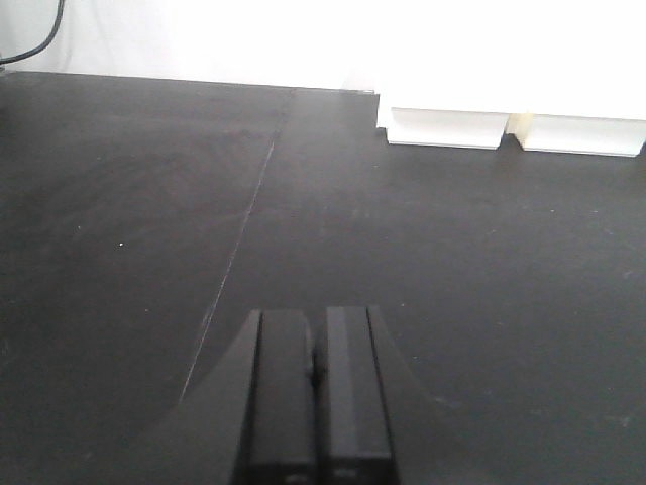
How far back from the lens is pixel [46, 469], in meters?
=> 0.248 metres
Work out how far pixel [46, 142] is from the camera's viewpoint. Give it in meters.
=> 0.565 metres
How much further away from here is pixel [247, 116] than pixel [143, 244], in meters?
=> 0.246 metres
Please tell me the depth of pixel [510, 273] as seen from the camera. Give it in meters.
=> 0.393 metres
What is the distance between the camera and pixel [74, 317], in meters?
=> 0.335 metres
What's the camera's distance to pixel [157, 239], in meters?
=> 0.413 metres
